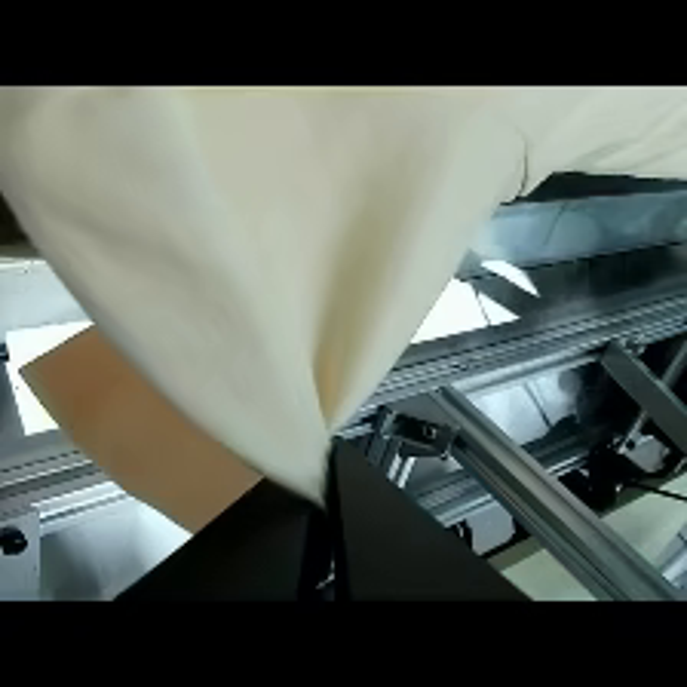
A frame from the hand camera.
> As seen in the photo, which lies farther from the camera: the point at (501, 483) or the point at (663, 249)?
The point at (663, 249).
> What's the range from the camera to the point at (418, 421)? A rough figure will do.
About 0.38 metres.
> the point at (630, 479) further from lens than the point at (498, 449)
Reply YES or NO.
YES.
> Which lies at a shorter distance from the camera: the point at (621, 507) or the point at (504, 225)?
The point at (504, 225).
> Please estimate how far the point at (630, 479) lies from the point at (498, 449). A rough figure will do.
About 0.31 metres.
> Estimate how far the point at (501, 483) lies from the point at (663, 249) in the physical scene. A rough figure will do.
About 0.21 metres.
